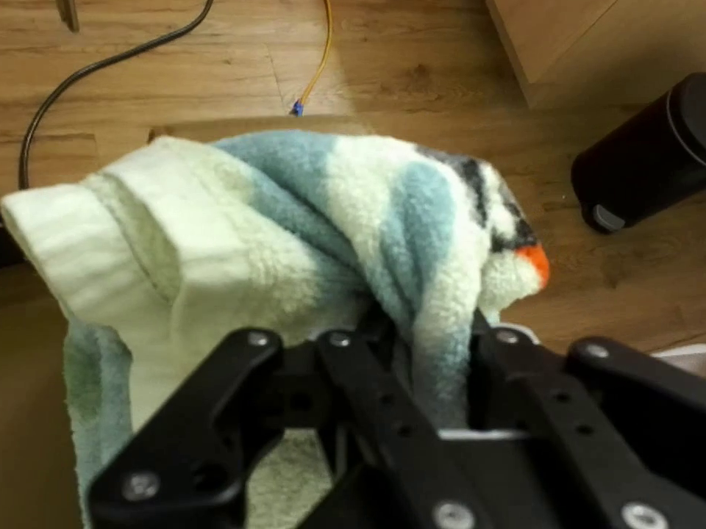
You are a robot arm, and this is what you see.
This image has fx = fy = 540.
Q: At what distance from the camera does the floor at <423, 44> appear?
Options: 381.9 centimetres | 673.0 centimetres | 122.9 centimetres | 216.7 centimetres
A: 122.9 centimetres
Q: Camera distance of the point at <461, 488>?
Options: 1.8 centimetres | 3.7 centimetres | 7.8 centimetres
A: 7.8 centimetres
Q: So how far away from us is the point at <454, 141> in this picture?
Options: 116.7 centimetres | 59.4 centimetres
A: 116.7 centimetres
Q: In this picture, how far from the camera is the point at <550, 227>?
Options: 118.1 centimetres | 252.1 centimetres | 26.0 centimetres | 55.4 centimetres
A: 118.1 centimetres
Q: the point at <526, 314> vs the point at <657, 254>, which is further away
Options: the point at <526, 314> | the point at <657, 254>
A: the point at <657, 254>
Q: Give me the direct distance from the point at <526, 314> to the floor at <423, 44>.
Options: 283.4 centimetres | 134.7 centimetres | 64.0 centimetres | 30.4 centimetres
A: 64.0 centimetres
